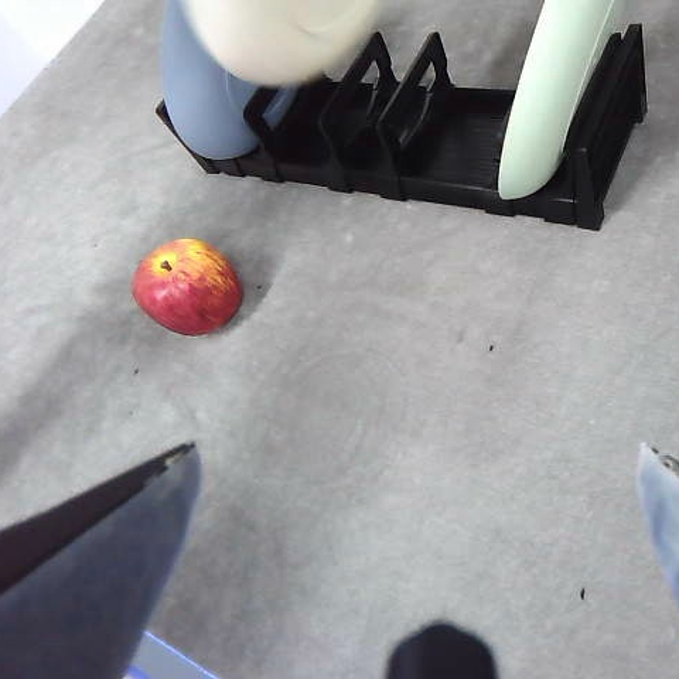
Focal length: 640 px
To grasp the apple at (186, 286), what opening width is needed? Tell me briefly.
Best guess: 76 mm.

Checking: how far is the apple at (186, 286) from my camera right now? Tell me briefly.
About 473 mm.

